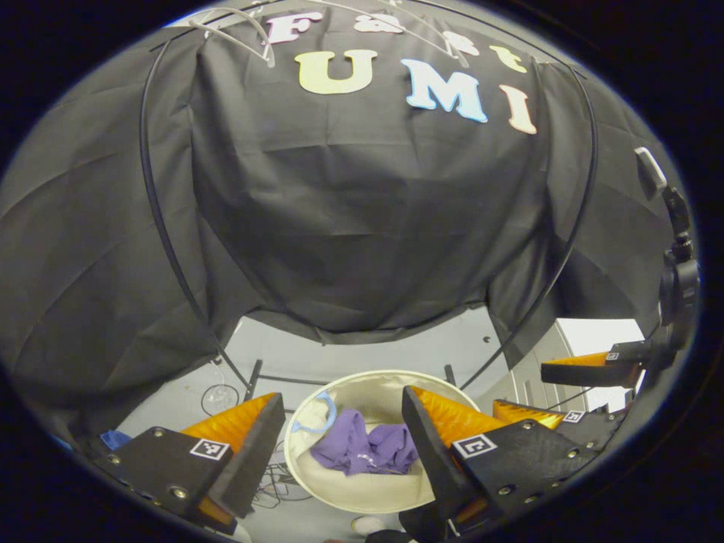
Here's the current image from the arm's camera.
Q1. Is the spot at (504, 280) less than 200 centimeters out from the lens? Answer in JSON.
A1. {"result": true}

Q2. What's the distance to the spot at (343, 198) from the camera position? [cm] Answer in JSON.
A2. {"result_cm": 79.3}

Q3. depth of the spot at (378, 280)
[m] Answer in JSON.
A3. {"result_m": 1.017}

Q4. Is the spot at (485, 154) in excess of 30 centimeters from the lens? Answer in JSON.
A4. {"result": true}

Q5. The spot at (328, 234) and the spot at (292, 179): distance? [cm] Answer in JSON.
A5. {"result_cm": 26.4}

